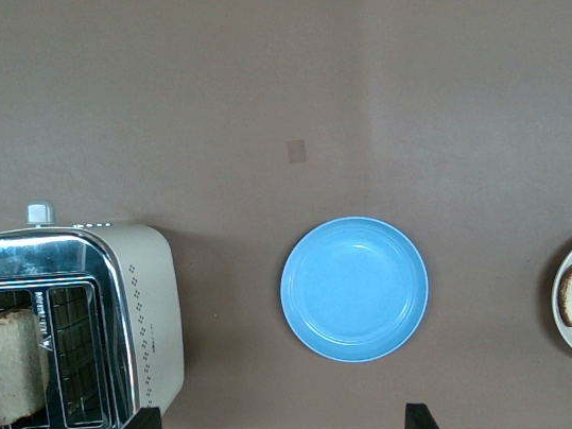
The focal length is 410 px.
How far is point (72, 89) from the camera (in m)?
0.535
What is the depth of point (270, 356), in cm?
58.2
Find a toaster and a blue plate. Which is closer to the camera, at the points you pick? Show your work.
Toaster: pixel (98, 281), depth ≈ 38.3 cm
Blue plate: pixel (354, 284), depth ≈ 56.7 cm
Depths: 38.3 < 56.7
Closer: toaster
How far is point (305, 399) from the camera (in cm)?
59.0
